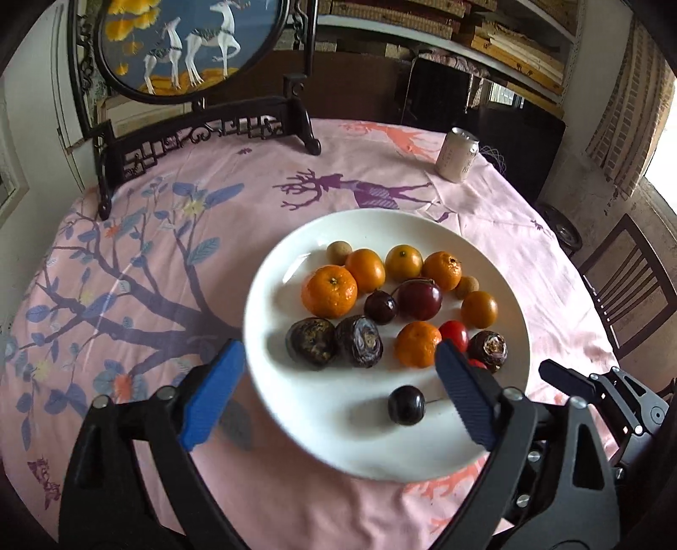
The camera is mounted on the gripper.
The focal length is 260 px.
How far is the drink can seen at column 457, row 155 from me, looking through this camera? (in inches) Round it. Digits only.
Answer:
15
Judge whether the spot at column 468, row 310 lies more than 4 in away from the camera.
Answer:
Yes.
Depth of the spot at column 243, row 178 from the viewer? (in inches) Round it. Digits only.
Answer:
14
